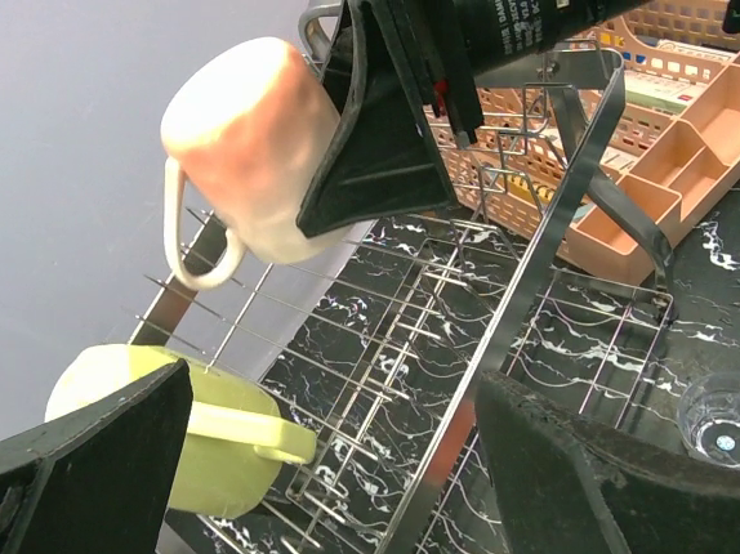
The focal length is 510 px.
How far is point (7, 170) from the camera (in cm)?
49.0
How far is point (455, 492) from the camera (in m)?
0.568
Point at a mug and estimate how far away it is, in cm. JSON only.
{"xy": [249, 125], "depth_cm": 22.6}
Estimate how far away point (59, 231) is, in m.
0.540
